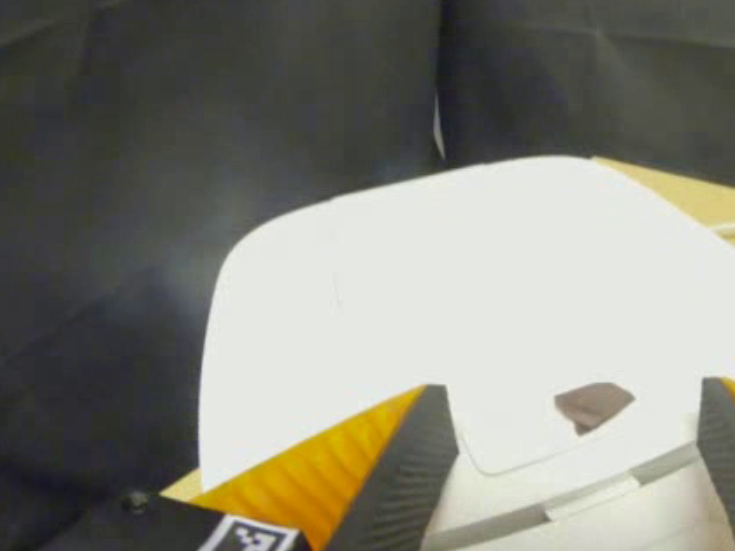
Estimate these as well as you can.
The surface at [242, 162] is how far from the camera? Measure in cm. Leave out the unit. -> 79.1
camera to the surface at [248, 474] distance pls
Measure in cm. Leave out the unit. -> 12.1
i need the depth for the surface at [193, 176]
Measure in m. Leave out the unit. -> 0.757
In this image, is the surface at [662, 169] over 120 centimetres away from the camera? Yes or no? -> No.
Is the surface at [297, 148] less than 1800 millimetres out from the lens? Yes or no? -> Yes.
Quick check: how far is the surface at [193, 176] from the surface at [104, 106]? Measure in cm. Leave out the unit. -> 17.2
